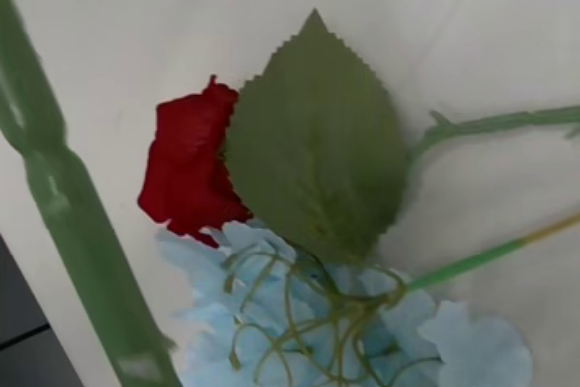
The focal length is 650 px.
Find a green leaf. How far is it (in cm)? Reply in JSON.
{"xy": [319, 147], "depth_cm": 28.5}
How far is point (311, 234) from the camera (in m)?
0.280
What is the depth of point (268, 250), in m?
0.281
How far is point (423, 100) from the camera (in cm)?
28.2
